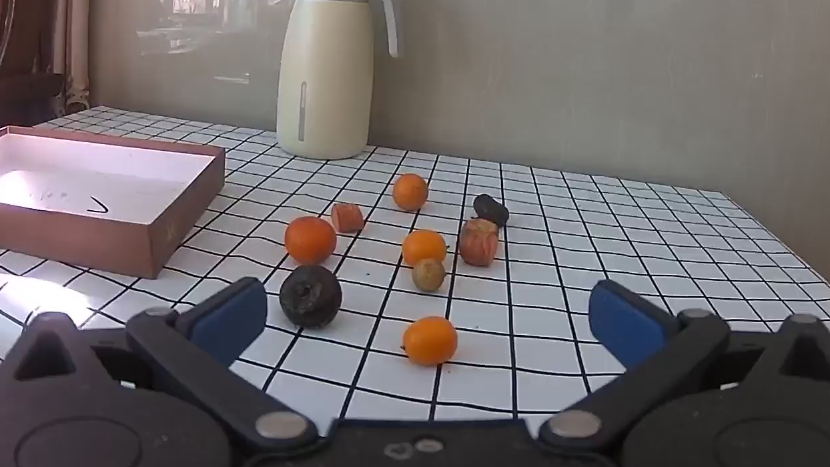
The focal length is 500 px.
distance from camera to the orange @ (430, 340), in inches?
11.3
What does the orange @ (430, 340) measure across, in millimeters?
33
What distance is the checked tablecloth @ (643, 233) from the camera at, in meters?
0.543
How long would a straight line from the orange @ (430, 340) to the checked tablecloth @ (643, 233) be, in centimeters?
35.8
